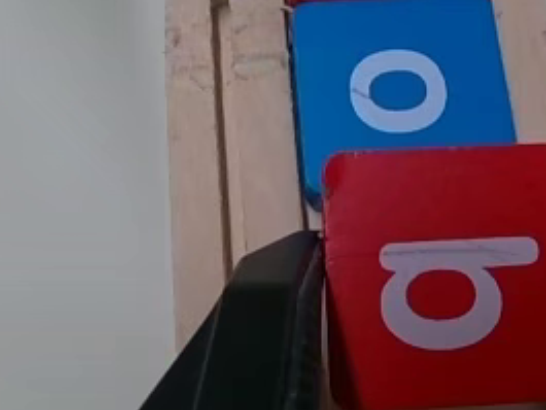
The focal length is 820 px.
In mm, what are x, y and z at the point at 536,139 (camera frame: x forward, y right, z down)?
(121, 40, -10)

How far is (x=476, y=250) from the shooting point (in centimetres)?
9.5

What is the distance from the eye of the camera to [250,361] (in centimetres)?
7.1

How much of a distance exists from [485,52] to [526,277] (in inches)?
1.61

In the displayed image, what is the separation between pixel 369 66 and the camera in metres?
0.119

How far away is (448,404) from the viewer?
9.2 cm

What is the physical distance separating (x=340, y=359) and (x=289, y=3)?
5.9 centimetres

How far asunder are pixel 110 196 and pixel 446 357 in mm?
72

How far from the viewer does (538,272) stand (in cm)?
9.3

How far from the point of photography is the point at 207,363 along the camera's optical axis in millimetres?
72

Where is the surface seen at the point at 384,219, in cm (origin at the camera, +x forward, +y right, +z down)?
(9.7, 1.3, 0.2)

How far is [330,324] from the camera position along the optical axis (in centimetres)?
9.6

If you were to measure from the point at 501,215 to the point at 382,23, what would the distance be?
40 mm

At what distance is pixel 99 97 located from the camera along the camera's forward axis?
5.88 inches

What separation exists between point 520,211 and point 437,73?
3.2cm

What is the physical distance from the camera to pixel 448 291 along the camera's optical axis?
3.71 inches

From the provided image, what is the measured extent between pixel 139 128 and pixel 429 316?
0.073 meters

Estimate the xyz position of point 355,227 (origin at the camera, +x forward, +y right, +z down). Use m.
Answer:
(0.097, 0.010, 0.003)
